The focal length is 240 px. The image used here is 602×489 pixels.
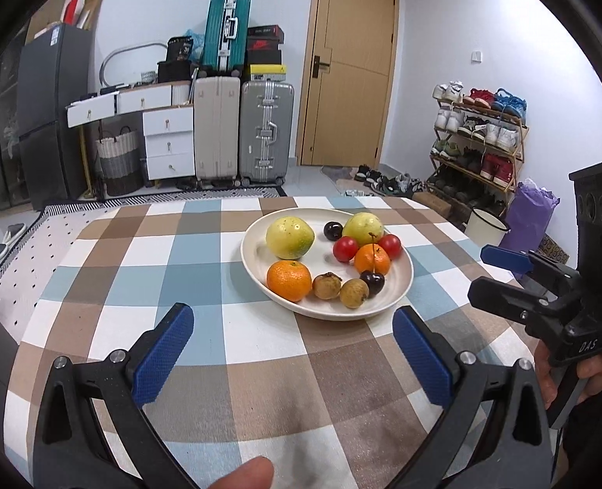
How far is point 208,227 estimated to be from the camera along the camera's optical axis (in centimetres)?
32.1

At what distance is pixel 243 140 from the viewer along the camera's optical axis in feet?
4.658

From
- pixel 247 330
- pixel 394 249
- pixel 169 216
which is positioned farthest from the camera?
pixel 169 216

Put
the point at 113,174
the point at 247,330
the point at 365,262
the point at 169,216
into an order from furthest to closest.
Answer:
1. the point at 113,174
2. the point at 169,216
3. the point at 365,262
4. the point at 247,330

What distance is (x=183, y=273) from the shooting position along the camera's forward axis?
239 millimetres

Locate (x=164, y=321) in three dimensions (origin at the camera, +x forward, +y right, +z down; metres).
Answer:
(0.087, -0.058, 0.034)

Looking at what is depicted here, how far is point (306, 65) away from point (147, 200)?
1.649 metres

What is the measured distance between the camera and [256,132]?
1.402 metres

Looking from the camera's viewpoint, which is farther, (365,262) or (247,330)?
(365,262)

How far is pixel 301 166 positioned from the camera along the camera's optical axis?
6.963ft

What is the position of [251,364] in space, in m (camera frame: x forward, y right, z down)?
(0.168, -0.038, 0.094)

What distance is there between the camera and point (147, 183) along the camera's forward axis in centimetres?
143.3

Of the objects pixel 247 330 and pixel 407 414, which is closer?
pixel 407 414

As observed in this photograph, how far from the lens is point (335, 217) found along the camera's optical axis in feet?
1.134

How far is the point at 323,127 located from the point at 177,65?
4.530ft

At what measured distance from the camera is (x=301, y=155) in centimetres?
210.6

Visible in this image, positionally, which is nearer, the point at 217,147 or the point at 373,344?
the point at 373,344

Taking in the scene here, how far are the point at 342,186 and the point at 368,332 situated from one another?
169.9 centimetres

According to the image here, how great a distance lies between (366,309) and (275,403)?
0.410 feet

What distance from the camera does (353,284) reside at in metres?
0.215

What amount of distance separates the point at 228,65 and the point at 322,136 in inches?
44.53

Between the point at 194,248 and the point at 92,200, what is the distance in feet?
5.595

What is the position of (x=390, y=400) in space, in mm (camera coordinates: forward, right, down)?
(149, 71, 122)
